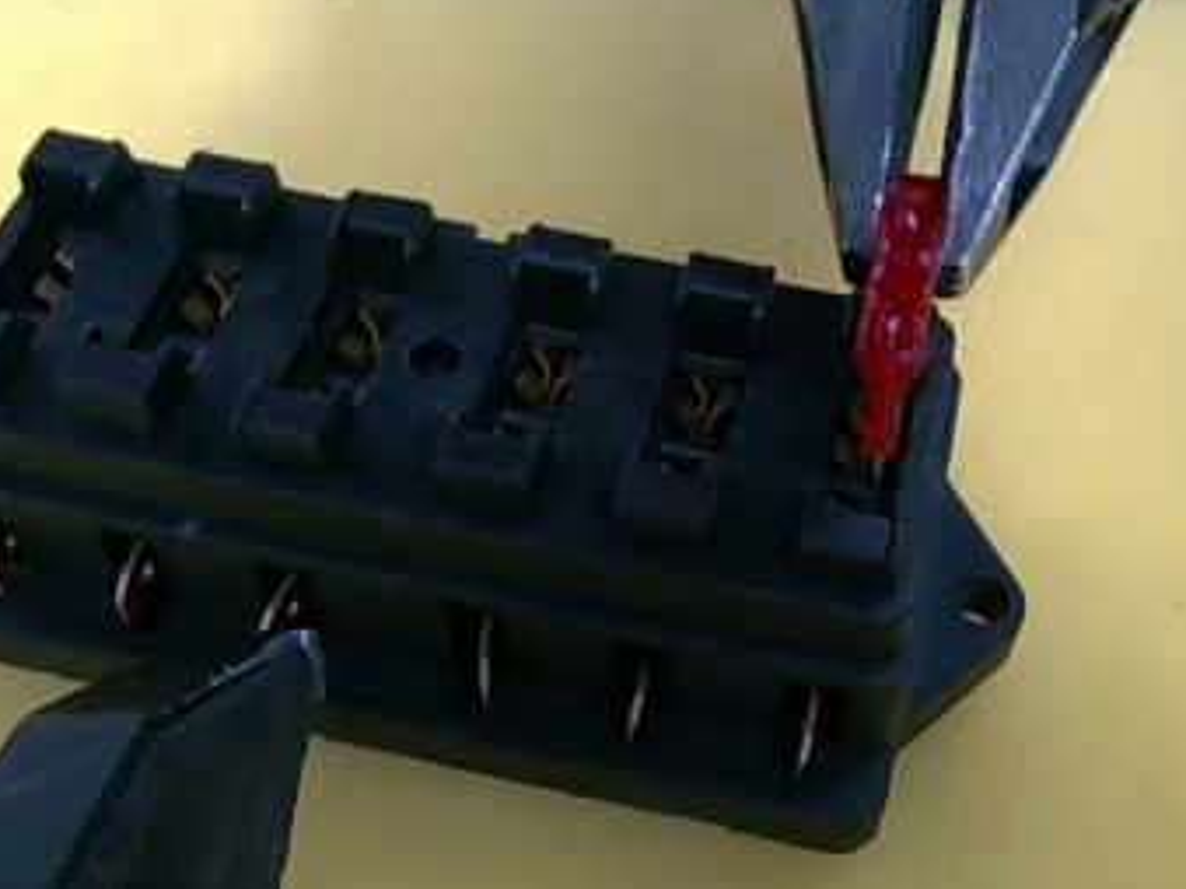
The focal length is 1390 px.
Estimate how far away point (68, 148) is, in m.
0.129
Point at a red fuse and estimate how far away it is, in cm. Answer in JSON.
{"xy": [897, 358], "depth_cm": 10.9}
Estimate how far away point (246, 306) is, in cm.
12.6
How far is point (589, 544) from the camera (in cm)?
11.3
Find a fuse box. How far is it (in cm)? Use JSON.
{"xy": [432, 488], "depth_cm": 11.5}
